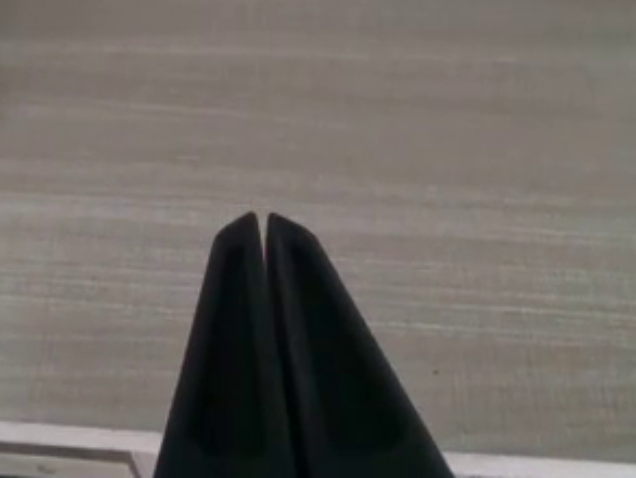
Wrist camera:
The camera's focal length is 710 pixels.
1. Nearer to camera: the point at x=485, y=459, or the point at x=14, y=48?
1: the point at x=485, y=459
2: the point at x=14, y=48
1
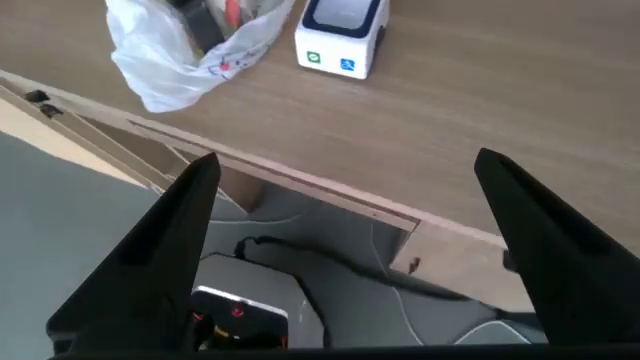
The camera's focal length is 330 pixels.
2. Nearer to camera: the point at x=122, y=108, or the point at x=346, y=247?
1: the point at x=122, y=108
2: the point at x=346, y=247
1
